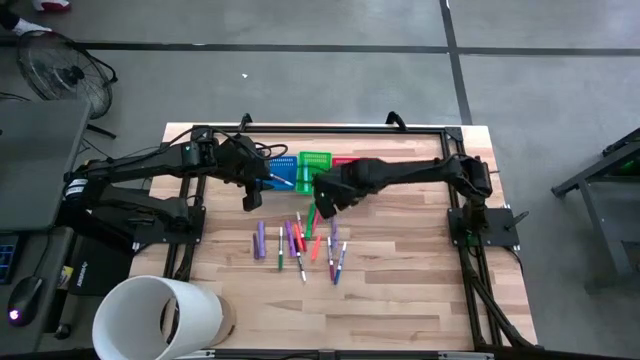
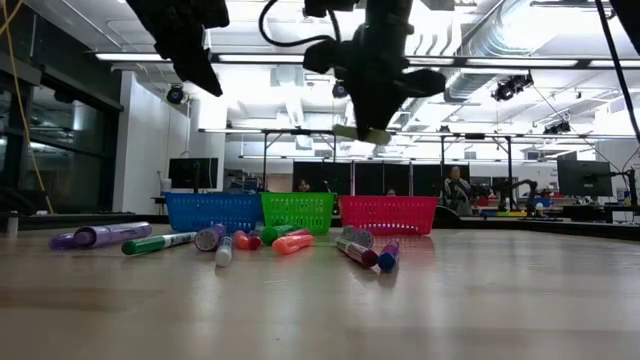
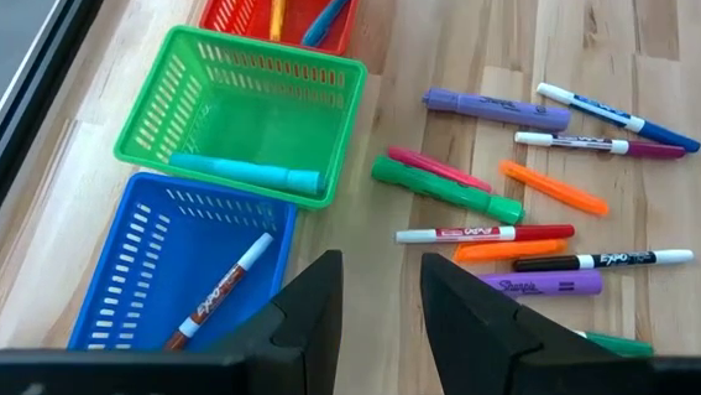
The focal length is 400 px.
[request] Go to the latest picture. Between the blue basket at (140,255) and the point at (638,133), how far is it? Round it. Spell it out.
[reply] Forty-one centimetres.
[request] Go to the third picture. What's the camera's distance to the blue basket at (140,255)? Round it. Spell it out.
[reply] Twenty-eight centimetres.
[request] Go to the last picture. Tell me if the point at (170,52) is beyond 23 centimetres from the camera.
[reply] Yep.
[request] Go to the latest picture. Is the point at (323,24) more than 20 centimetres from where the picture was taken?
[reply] Yep.
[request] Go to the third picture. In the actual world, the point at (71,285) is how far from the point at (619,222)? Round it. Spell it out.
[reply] Forty-three centimetres.
